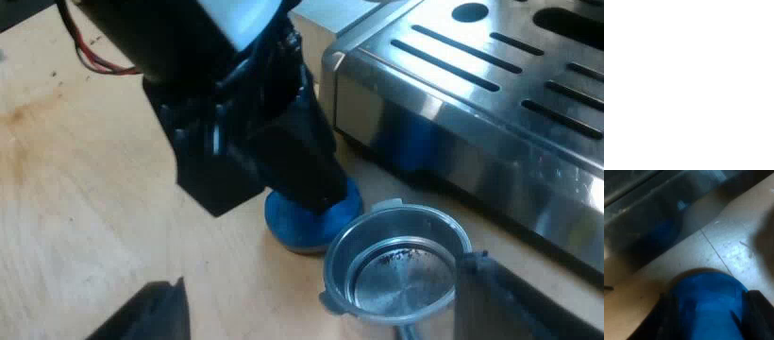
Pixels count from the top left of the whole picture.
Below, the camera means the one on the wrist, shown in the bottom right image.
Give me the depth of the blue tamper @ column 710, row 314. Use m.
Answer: 0.099 meters
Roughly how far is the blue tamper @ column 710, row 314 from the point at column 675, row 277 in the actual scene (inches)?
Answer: 2.0 inches
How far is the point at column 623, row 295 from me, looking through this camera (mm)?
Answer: 146 millimeters
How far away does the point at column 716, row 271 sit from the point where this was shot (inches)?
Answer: 5.8 inches
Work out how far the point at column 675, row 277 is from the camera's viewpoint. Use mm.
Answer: 146 millimeters
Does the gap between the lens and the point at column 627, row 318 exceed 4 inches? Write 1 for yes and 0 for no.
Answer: 1
